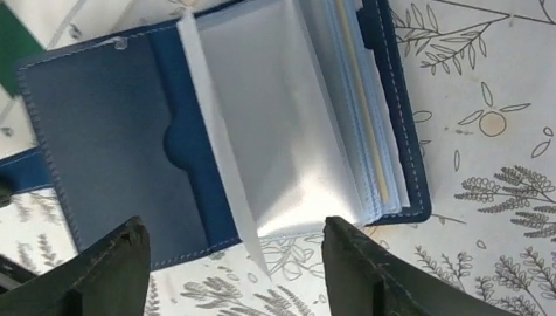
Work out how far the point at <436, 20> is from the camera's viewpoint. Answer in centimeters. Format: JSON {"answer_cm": 19.0}
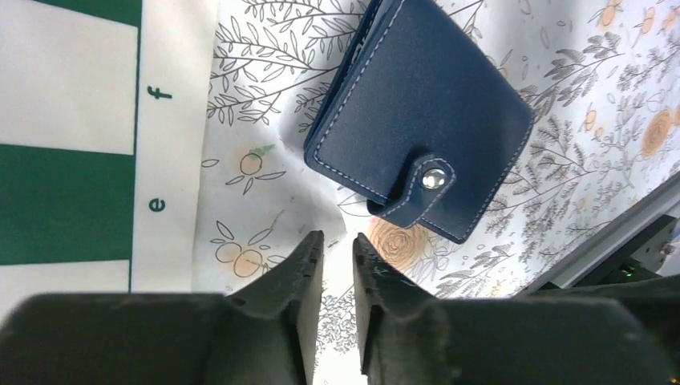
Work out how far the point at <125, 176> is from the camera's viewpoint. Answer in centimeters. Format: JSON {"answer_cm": 10.8}
